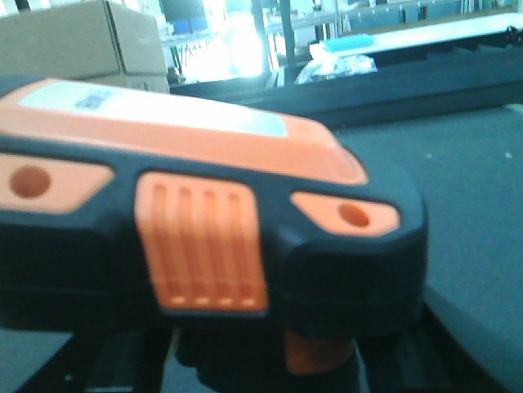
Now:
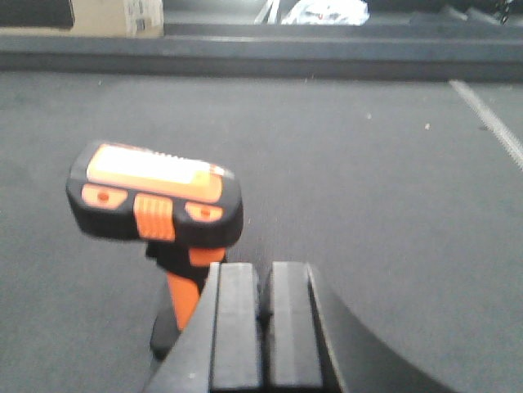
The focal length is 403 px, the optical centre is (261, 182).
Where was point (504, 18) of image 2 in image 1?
[519, 46]
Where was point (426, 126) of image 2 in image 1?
[507, 155]
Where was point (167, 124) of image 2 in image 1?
hidden
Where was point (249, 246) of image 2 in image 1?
hidden
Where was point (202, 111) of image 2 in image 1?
hidden
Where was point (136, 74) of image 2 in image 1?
hidden
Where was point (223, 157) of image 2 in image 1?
hidden
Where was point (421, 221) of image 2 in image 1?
out of view
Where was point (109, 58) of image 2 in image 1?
hidden
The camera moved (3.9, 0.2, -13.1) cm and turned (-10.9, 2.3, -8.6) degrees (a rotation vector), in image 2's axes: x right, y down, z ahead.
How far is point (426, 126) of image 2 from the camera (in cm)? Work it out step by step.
In image 1: (507, 155)
Lens distortion: small
Without the rotation = (507, 155) rotated by (10.9, -2.3, 8.6) degrees = (497, 114)
Shift in x = 497 - 426 = 71 px
Pixels from centre = 497 - 261 = 236 px
Depth = (focal length * move right - pixels from centre * move ahead) / shift = (403 * 3.9 - 236 * (-13.1)) / 71 = (1571.7 - (-3091.6)) / 71 = 4663.3 / 71 = 65.7 cm
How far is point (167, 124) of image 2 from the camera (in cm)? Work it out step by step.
In image 1: hidden, so can't triangulate
Depth ~ 69.0 cm
